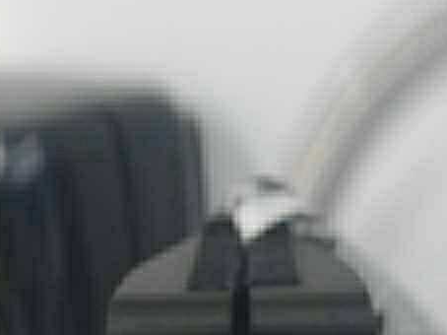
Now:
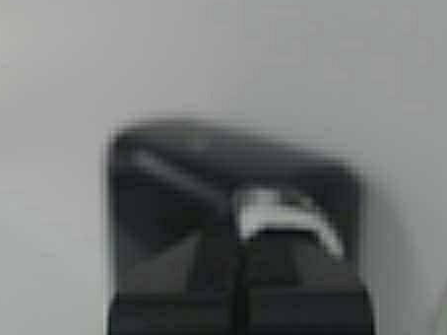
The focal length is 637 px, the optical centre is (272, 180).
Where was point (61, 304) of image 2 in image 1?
out of view
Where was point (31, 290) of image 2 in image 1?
out of view
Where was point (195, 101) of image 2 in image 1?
out of view
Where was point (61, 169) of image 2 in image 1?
out of view
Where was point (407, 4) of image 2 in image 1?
out of view
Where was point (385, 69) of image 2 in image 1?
out of view
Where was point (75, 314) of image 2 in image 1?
out of view
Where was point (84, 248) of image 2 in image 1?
out of view
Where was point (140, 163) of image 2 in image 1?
out of view
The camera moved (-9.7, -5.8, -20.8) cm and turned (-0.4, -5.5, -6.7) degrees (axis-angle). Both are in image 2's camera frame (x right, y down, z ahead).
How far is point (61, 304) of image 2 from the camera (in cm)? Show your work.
Same point in image 1: out of view, so can't triangulate
Depth by eye ≈ 113.5 cm
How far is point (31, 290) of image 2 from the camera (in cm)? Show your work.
Same point in image 1: out of view, so can't triangulate
Depth by eye ≈ 118.1 cm
